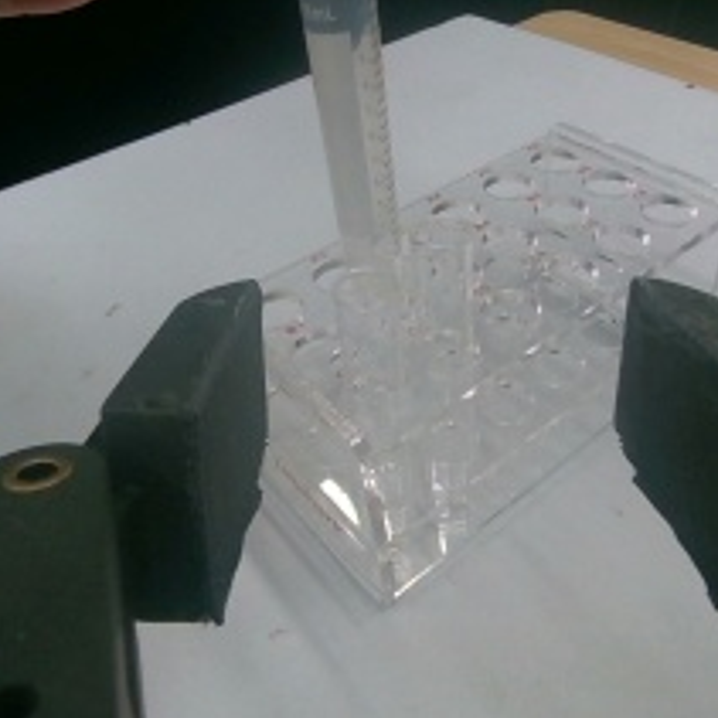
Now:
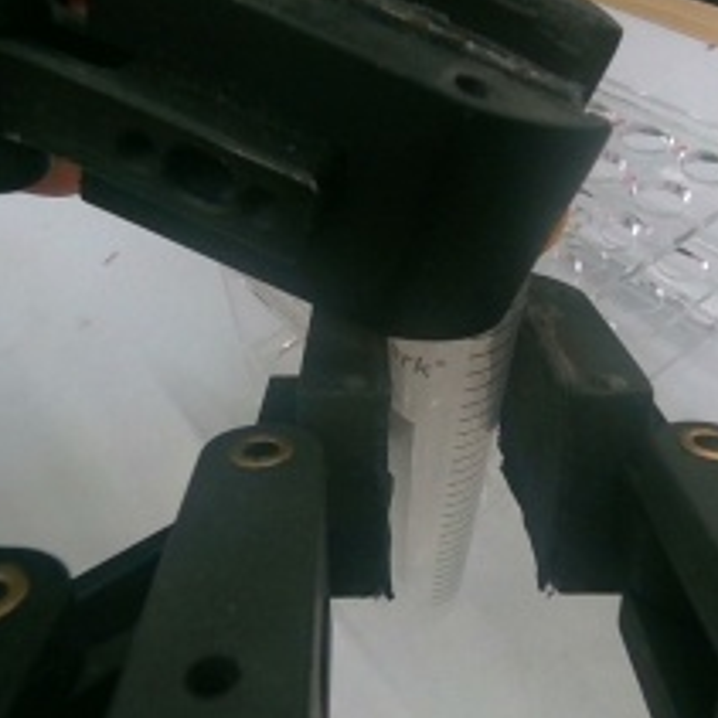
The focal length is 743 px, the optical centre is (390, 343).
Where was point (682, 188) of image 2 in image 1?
[642, 232]
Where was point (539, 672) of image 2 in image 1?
[515, 700]
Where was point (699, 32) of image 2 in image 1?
[681, 71]
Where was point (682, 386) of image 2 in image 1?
hidden
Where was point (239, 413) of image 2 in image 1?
hidden
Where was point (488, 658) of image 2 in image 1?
[466, 687]
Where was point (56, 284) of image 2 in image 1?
[61, 335]
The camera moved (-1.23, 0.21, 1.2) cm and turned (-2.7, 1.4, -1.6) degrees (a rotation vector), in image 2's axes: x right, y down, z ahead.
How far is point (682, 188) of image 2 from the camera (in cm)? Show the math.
Match in image 1: (642, 232)
Lens distortion: small
With the camera's turn undone = (642, 232) rotated by (2.7, -1.4, 1.6) degrees = (627, 204)
Shift in x = 627 − 682 = -55 px
Pixels from centre = 627 − 390 = 237 px
Depth = (focal length × move right − pixels from centre × move ahead) ÷ shift = (743 × (-1.23) − 237 × 1.2) ÷ (-55) = (-913.89 − 284.4) ÷ (-55) = -1198.29 ÷ (-55) = 21.8 cm
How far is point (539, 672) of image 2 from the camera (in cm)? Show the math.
Match in image 1: (515, 700)
Lens distortion: small
With the camera's turn undone = (515, 700) rotated by (2.7, -1.4, 1.6) degrees = (485, 660)
Shift in x = 485 − 539 = -54 px
Pixels from centre = 485 − 390 = 95 px
Depth = (focal length × move right − pixels from centre × move ahead) ÷ shift = (743 × (-1.23) − 95 × 1.2) ÷ (-54) = (-913.89 − 114) ÷ (-54) = -1027.89 ÷ (-54) = 19.0 cm
